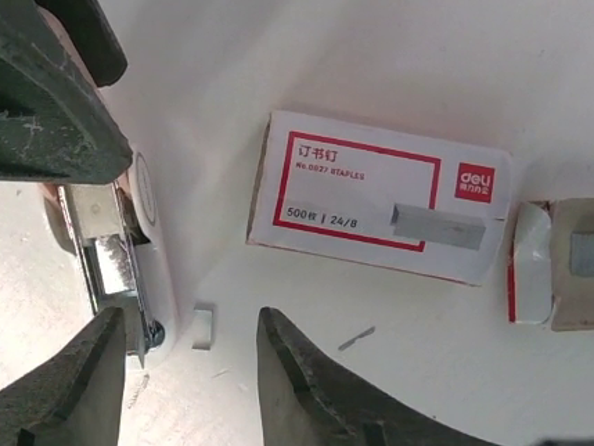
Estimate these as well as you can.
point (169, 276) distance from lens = 0.178 meters
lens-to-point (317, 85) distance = 0.179 meters
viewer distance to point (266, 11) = 0.175 meters
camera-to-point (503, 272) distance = 0.191 meters
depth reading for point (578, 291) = 0.189 meters
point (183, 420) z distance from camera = 0.183 meters
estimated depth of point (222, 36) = 0.174 meters
